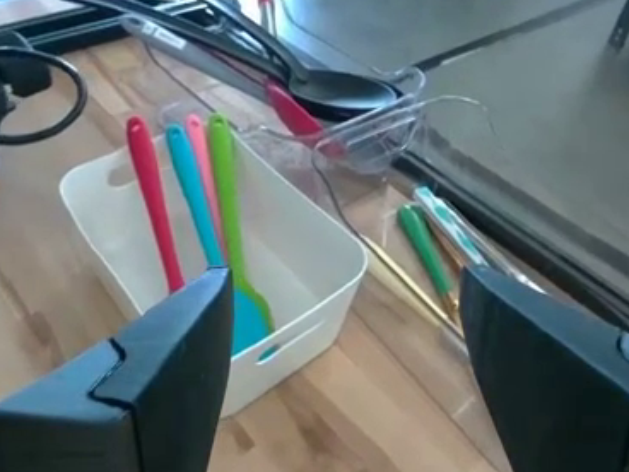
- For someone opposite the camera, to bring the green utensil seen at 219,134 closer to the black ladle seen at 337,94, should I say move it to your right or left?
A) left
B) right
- A) left
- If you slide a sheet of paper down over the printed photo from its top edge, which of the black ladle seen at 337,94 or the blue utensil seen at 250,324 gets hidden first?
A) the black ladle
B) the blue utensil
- A) the black ladle
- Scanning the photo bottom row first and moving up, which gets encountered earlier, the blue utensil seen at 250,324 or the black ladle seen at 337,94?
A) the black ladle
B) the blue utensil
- B) the blue utensil
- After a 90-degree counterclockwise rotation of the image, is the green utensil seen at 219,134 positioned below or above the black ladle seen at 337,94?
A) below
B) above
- A) below
